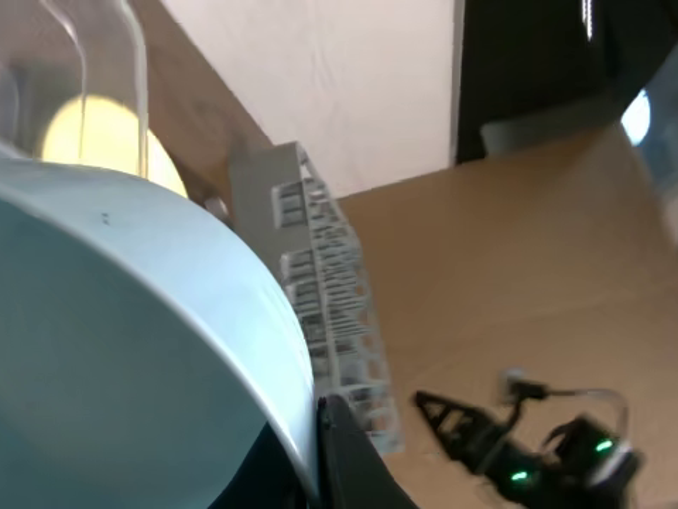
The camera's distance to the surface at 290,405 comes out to 2.8 inches.
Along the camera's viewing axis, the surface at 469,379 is 42.9 inches out.
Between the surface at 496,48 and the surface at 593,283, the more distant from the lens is the surface at 593,283.
